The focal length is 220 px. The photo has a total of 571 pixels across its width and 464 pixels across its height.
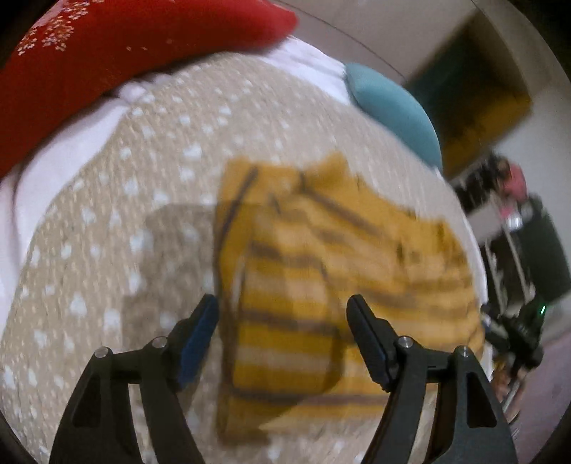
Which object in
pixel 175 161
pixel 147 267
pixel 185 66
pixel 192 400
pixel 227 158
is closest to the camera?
pixel 192 400

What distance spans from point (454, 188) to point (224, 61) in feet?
8.772

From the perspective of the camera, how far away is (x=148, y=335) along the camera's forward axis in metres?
0.107

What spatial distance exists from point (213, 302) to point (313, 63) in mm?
864

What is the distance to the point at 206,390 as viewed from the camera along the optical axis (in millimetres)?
108

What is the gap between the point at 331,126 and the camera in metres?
0.347

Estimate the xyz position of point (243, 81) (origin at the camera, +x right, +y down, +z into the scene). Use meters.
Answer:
(-0.062, -0.247, 0.277)

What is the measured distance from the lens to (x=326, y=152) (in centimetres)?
29.8

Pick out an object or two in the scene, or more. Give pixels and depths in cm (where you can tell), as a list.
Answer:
- dotted bed cover [125, 214]: 12.9 cm
- yellow striped garment [321, 286]

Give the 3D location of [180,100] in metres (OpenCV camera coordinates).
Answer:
(-0.117, -0.158, 0.195)

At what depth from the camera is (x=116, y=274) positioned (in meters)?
0.111

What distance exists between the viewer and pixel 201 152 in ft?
0.605

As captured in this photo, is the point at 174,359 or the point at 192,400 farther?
the point at 192,400

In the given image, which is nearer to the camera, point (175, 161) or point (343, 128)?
point (175, 161)

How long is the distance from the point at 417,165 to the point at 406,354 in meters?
0.621

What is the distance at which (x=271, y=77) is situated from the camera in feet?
1.043

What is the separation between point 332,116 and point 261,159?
229mm

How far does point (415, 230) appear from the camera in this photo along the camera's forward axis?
0.926ft
